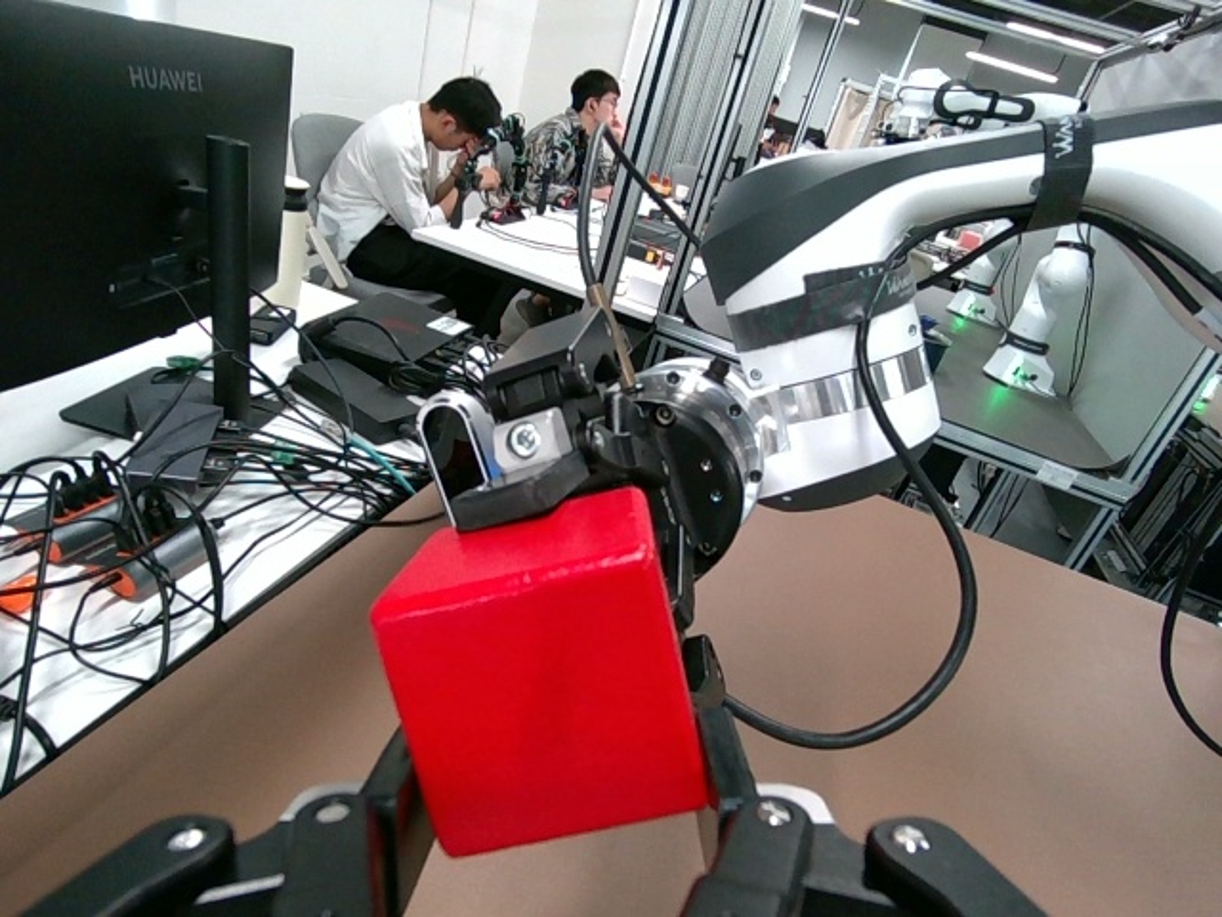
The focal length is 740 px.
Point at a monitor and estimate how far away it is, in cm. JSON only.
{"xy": [142, 128], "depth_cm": 74.8}
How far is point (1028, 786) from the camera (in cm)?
73.6
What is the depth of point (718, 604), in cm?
86.9
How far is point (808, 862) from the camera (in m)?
0.105
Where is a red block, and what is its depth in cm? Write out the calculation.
Pixel: (527, 640)
Opposite edges: (398, 707), (677, 644)
Size in the image = √((677 − 398)² + (707 − 644)²) = 286 px
Actual size ≈ 4.9 cm
Depth = focal length × actual size / size in the image = 740 × 4.9 / 286 = 12.7 cm
